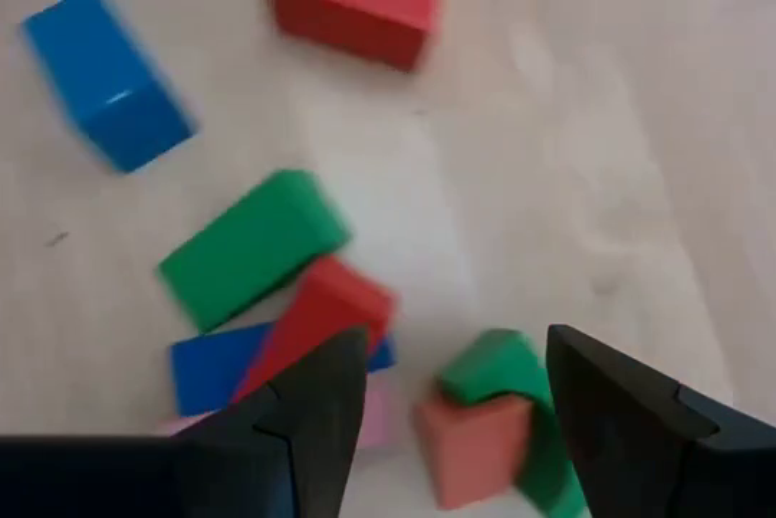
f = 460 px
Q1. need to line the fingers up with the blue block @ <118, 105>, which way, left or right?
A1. left

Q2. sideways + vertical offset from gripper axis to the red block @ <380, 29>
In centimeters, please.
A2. left: 2.3 / up: 7.5

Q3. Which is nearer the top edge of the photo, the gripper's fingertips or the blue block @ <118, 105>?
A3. The blue block @ <118, 105>

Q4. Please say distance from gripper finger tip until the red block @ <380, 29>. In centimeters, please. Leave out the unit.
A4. 11.6

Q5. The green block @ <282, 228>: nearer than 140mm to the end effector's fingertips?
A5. Yes

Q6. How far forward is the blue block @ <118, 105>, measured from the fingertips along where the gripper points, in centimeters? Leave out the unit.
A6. 6.0

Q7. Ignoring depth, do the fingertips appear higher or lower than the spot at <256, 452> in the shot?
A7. Higher

